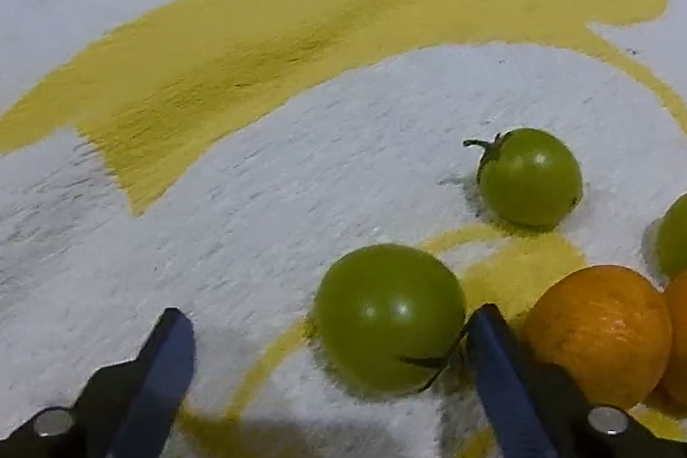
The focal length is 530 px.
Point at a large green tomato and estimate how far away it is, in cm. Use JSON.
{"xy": [390, 318], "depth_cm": 10.8}
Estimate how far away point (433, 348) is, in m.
0.109
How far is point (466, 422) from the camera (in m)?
0.117
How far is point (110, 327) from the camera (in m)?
0.127
